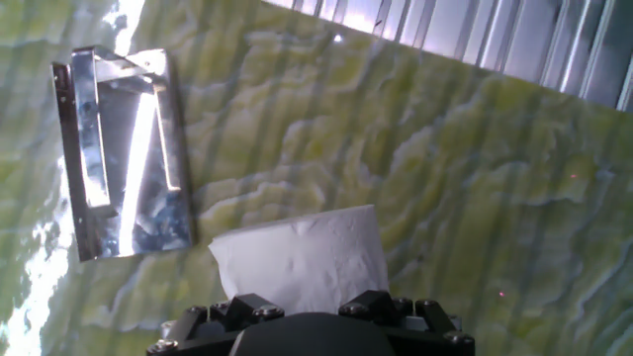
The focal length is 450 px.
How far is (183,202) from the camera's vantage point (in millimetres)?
420

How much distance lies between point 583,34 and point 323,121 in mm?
259

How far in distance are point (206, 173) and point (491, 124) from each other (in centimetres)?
27.3

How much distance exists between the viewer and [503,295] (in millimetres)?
426

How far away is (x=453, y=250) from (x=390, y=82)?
0.559 feet

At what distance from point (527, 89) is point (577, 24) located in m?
0.079

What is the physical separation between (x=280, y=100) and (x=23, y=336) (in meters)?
0.330

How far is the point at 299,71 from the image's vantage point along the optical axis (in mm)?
422

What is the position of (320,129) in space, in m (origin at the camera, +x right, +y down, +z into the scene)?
(0.002, -0.043, 0.422)

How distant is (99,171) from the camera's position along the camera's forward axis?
34.4 cm

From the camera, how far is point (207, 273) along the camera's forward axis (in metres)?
0.424

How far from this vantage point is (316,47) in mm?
421

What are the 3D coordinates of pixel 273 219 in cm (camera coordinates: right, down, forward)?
(-4.4, 4.3, 42.4)

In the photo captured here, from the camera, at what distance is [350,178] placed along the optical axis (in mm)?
423

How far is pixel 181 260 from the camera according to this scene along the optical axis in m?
0.424

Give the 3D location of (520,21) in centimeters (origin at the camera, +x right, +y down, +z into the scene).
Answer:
(19.0, -14.4, 42.5)

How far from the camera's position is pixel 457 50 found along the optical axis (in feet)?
1.391

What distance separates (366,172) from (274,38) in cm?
15.4
